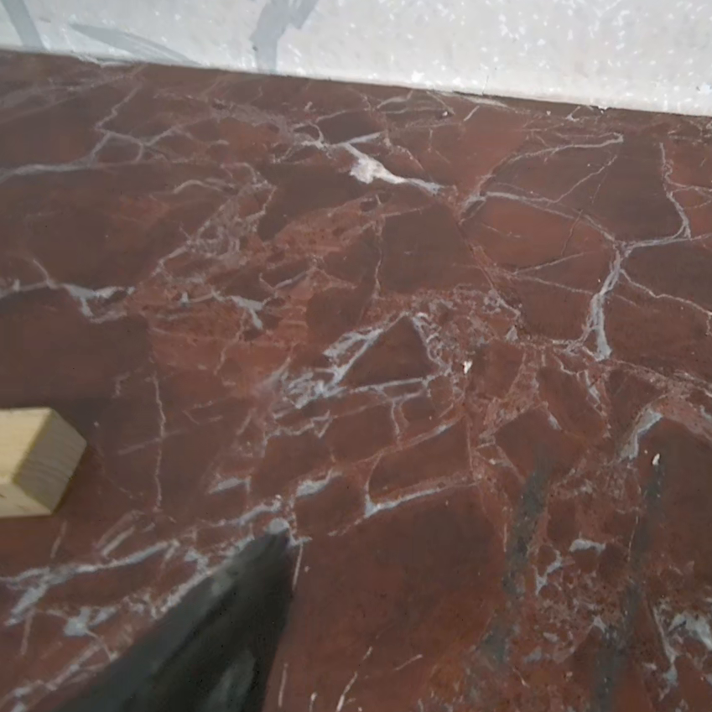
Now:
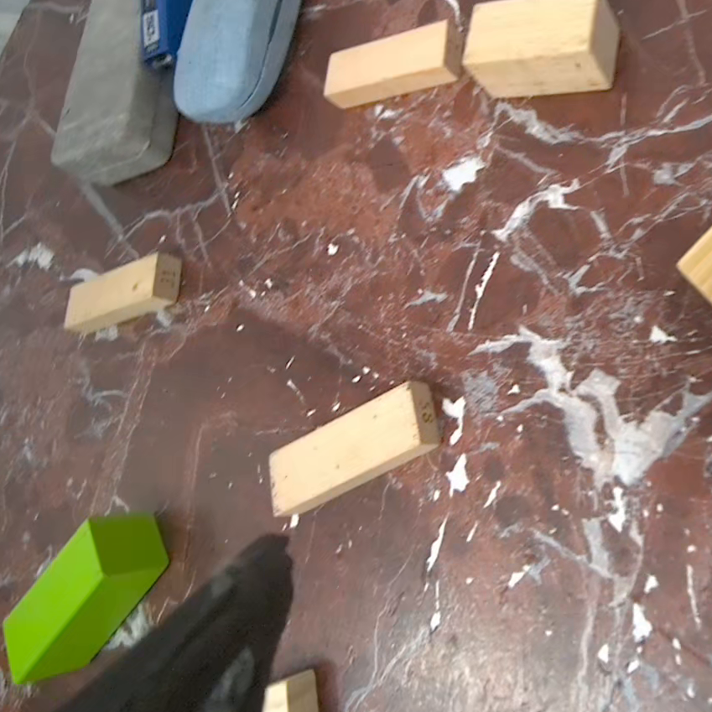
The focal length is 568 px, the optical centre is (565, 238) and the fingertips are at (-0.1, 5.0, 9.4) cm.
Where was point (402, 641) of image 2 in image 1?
out of view
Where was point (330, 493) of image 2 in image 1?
out of view
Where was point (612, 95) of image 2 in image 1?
[52, 520]
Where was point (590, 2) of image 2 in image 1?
[35, 426]
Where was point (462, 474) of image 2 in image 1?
out of view
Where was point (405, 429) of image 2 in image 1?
out of view
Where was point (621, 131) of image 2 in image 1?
[45, 567]
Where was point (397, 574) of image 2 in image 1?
out of view
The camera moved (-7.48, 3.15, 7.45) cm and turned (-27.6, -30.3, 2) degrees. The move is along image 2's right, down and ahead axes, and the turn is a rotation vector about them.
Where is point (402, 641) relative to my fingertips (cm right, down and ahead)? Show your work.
Match in image 1: out of view, so can't triangulate
Estimated depth ≈ 21.3 cm
Right of the camera ≈ -6.1 cm
Down from the camera ≈ 14.2 cm
From the fingertips = (right, down, depth) − fingertips = (-6.1, 14.2, 21.3) − (-0.1, 5.0, 9.4) = (-6.0, 9.2, 11.9) cm
Between the fingers? no
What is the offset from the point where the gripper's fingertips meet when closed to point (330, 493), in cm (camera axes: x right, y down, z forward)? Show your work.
Match in image 1: out of view, so can't triangulate
Estimated depth ≈ 23.2 cm
Right of the camera ≈ -9.6 cm
Down from the camera ≈ 9.8 cm
From the fingertips = (right, down, depth) − fingertips = (-9.6, 9.8, 23.2) − (-0.1, 5.0, 9.4) = (-9.5, 4.8, 13.8) cm
Between the fingers? no
